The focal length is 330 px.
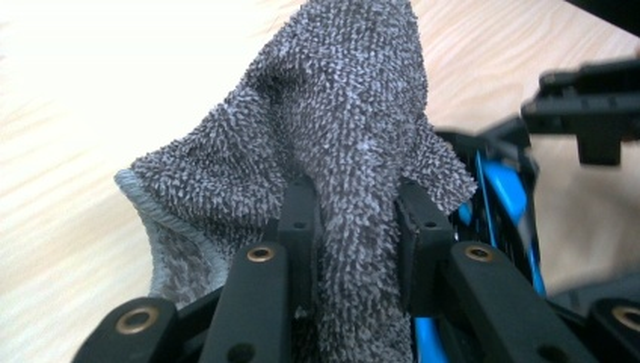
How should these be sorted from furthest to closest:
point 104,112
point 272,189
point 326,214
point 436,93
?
point 436,93 > point 104,112 > point 272,189 > point 326,214

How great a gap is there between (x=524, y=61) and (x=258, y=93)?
0.277 m

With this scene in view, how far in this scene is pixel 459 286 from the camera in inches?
2.46

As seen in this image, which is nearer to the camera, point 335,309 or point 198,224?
point 335,309

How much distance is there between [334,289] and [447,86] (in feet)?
0.712

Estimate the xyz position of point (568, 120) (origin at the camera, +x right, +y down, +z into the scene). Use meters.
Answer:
(0.127, -0.032, 0.166)

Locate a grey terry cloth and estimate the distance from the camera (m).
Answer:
(332, 129), 0.088 m

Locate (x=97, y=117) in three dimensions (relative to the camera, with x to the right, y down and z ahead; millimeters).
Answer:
(-127, -37, 186)

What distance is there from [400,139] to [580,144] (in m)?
0.144

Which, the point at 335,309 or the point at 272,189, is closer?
the point at 335,309

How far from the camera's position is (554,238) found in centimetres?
18.4

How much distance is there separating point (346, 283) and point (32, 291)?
13.9 centimetres

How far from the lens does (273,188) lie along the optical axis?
0.104 m

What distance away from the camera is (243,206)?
100 millimetres

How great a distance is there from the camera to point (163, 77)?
210 millimetres

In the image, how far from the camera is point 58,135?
0.175m

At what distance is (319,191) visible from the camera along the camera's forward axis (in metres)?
0.088

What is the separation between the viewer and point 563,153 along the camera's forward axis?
0.734ft
